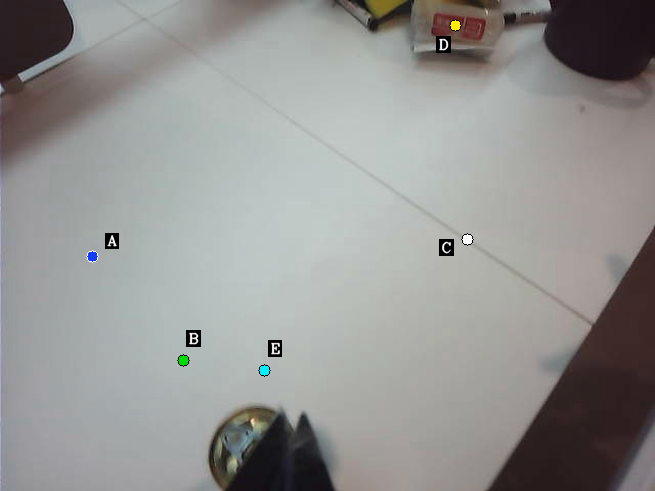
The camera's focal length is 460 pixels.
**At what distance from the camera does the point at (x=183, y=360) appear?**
0.422 m

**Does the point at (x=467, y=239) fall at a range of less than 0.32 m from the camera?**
No

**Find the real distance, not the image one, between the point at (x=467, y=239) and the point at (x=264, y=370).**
0.251 m

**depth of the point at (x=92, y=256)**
0.475 m

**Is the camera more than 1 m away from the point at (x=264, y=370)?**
No

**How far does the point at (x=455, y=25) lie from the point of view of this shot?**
0.614 m

